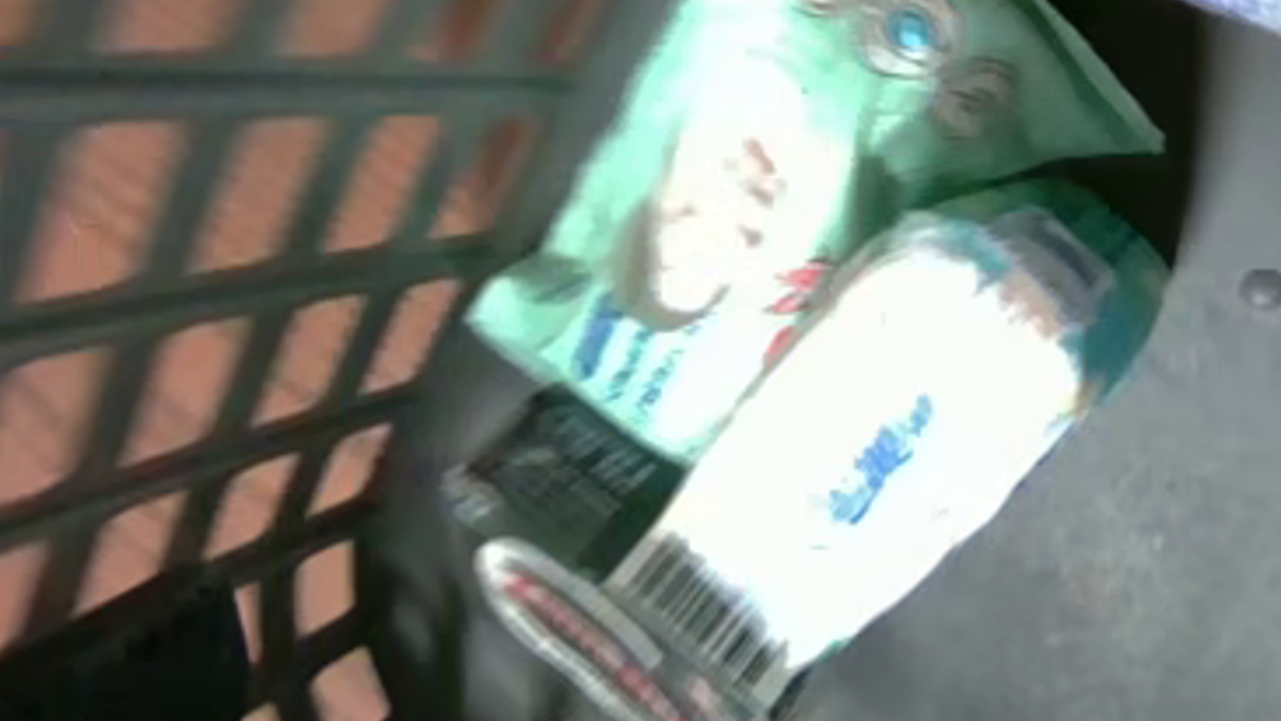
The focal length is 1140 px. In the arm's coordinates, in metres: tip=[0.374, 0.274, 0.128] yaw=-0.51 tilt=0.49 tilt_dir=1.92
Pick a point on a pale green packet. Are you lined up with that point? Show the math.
Pale green packet: at (869, 75)
Going straight down, the gripper lands at: (881, 502)
Offset right in the picture ≈ -0.014 m
Offset up in the picture ≈ 0.046 m
Picture right, in the arm's axes = (cos(yaw), sin(yaw)) = (cos(-0.51), sin(-0.51)) = (0.873, -0.488)
Picture up, in the arm's axes = (-sin(yaw), cos(yaw)) = (0.488, 0.873)
Move = offset right × picture right + offset up × picture up = -0.014 × (0.873, -0.488) + 0.046 × (0.488, 0.873) = (0.010, 0.047) m
Target = tip + move = (0.374, 0.274) + (0.010, 0.047) = (0.384, 0.321) m
Distance to move = √(0.010² + 0.047²) = 0.048 m
Lined up (within 0.02 m)? 0.048 ≥ 0.02, so no
